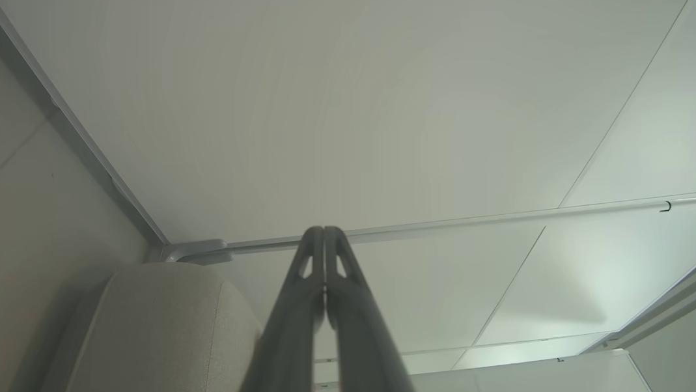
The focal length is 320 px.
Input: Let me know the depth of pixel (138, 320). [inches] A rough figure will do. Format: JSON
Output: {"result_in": 20}
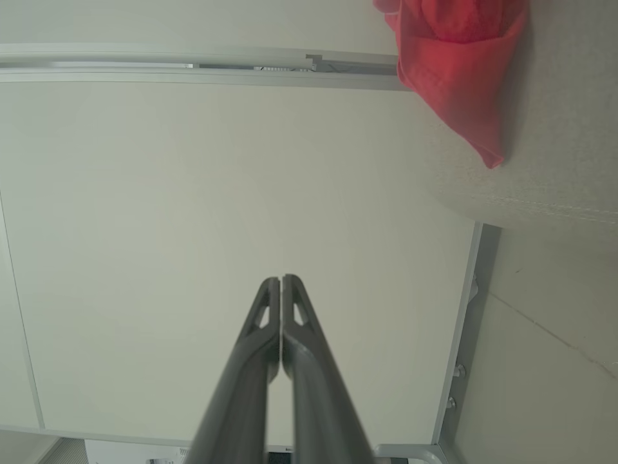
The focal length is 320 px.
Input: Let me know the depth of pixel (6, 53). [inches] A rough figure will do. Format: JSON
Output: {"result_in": 26}
